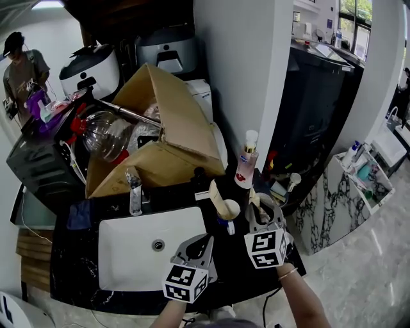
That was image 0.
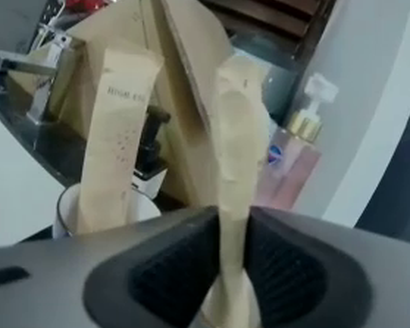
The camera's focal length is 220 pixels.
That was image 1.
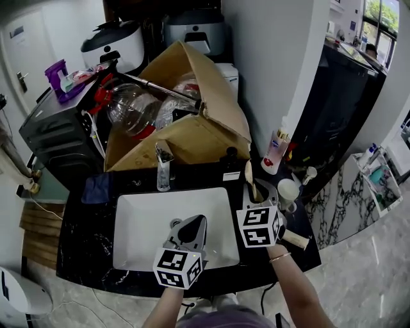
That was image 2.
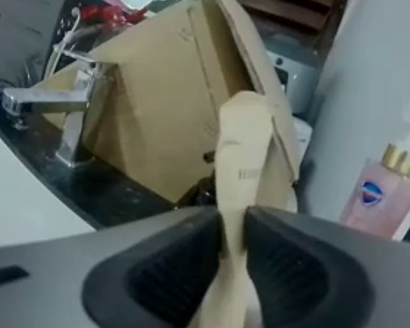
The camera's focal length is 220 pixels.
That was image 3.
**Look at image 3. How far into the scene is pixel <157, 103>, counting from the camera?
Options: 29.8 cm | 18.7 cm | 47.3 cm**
29.8 cm

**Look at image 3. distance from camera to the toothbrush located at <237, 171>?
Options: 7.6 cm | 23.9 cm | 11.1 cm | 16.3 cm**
11.1 cm

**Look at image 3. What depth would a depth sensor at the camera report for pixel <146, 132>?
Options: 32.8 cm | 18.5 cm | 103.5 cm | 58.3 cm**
32.8 cm

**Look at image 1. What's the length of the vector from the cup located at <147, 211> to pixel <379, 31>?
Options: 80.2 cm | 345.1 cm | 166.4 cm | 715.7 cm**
80.2 cm

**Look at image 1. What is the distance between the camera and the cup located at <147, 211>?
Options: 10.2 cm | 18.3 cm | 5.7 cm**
18.3 cm

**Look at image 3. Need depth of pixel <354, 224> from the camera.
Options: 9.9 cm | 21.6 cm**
21.6 cm

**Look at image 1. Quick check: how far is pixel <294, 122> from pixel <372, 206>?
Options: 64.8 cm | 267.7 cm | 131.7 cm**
64.8 cm

